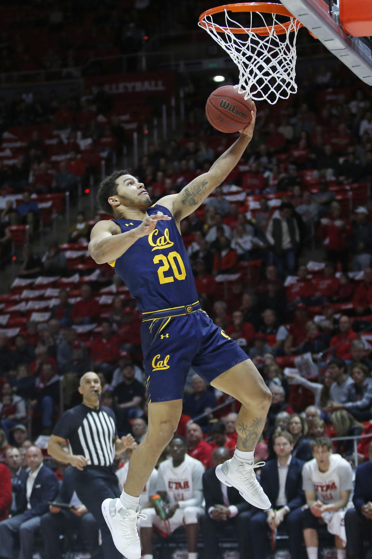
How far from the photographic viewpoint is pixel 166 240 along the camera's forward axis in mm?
5035

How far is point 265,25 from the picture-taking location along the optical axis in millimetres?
5656

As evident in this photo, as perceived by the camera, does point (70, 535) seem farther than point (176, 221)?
Yes

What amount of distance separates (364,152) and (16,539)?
935cm

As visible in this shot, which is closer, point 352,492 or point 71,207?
point 352,492

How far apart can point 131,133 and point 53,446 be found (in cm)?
1225

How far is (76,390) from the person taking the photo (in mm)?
11047

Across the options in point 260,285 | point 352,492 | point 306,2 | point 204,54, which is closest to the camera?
point 306,2

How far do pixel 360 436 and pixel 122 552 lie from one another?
4.56 metres

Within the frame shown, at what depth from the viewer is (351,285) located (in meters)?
11.8

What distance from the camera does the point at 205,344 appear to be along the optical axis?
4.96 metres

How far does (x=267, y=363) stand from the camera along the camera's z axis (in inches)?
400

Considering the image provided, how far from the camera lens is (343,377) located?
31.6 ft

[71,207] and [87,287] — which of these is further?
[71,207]

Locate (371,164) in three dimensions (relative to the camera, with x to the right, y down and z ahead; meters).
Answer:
(3.48, -2.16, 13.64)

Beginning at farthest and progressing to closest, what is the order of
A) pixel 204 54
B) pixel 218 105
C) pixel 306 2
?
pixel 204 54 > pixel 218 105 > pixel 306 2

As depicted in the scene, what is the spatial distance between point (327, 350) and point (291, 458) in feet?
8.47

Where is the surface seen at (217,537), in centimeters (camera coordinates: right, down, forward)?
(37, 296, 835)

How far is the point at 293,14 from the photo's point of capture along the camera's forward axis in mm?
4566

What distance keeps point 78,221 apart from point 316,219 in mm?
5169

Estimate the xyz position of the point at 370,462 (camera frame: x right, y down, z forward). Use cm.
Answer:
(202, 201, 796)

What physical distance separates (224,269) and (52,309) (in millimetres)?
3348

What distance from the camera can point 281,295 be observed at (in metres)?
12.0
